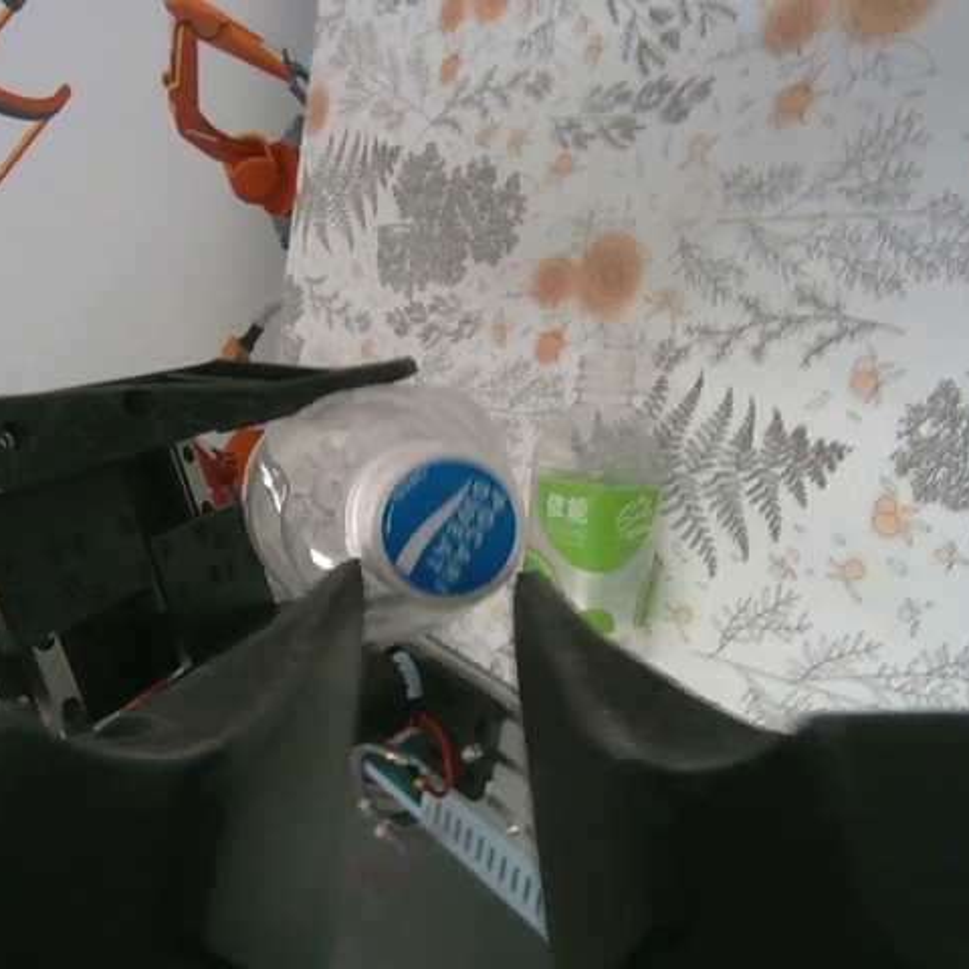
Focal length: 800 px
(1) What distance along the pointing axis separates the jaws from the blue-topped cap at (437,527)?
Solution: 1.0 centimetres.
